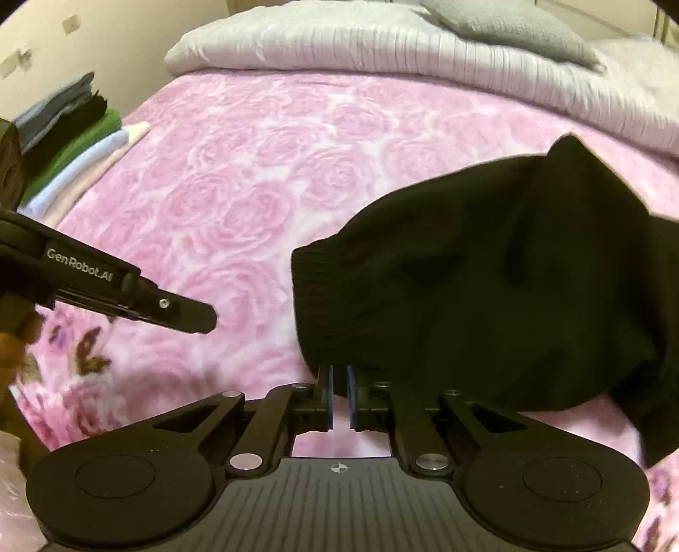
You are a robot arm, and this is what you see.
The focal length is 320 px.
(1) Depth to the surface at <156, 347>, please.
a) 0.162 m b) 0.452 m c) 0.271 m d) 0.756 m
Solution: c
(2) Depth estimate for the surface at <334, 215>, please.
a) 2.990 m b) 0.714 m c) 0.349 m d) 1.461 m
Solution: c
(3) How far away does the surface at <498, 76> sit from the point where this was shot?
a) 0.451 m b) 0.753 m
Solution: a
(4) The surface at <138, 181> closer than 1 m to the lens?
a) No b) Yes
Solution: b
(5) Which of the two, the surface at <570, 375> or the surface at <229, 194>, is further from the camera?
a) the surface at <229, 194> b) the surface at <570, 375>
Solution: a
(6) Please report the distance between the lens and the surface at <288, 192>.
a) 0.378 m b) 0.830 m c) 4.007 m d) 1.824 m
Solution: a
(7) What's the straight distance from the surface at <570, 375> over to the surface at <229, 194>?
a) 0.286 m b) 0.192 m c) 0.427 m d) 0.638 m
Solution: c
